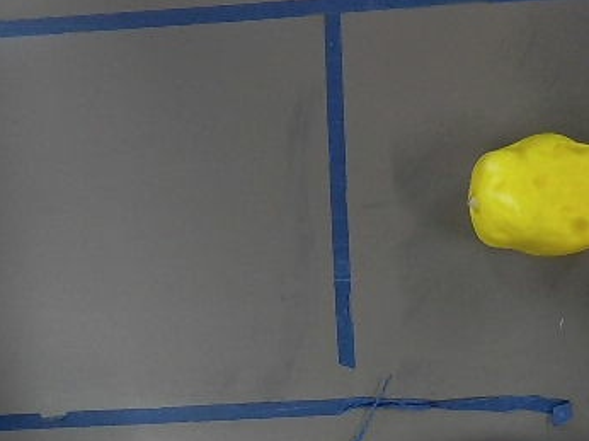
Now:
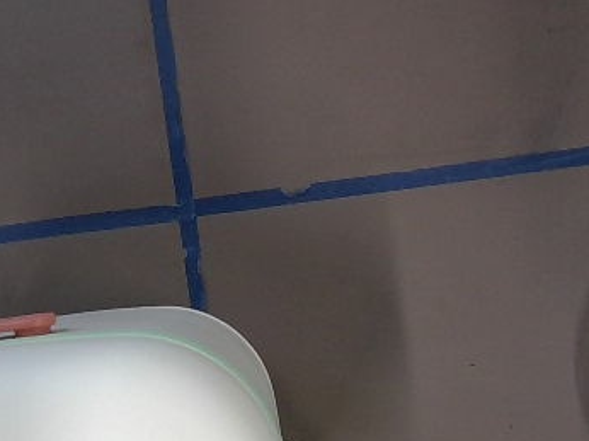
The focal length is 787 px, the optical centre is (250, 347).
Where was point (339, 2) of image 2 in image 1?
[100, 258]
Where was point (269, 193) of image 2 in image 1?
[30, 417]
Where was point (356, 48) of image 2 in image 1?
[113, 298]
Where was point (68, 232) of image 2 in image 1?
out of view
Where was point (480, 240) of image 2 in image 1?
out of view
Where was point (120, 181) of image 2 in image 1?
out of view
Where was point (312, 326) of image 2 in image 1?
out of view
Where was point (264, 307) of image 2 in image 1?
out of view
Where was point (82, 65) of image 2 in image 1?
out of view
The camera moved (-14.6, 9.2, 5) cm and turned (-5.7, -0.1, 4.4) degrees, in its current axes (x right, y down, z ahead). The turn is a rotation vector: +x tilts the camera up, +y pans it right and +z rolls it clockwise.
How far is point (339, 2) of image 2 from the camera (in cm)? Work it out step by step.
In image 1: (100, 258)
Lens distortion: small
With the camera's turn undone = (100, 258) rotated by (5.7, 0.1, -4.4) degrees = (90, 190)
Disparity in x = 90 - 339 = -249 px
Pixels from centre = 90 - 250 = -160 px
Depth = (focal length * move right - pixels from centre * move ahead) / disparity = (787 * (-14.6) - (-160) * 5) / (-249) = (-11490.2 - (-800)) / (-249) = -10690.2 / (-249) = 42.9 cm
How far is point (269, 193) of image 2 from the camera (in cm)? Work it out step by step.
In image 1: (30, 417)
Lens distortion: small
With the camera's turn undone = (30, 417) rotated by (5.7, 0.1, -4.4) degrees = (36, 355)
Disparity in x = 36 - 269 = -233 px
Pixels from centre = 36 - 250 = -214 px
Depth = (focal length * move right - pixels from centre * move ahead) / disparity = (787 * (-14.6) - (-214) * 5) / (-233) = (-11490.2 - (-1070)) / (-233) = -10420.2 / (-233) = 44.7 cm
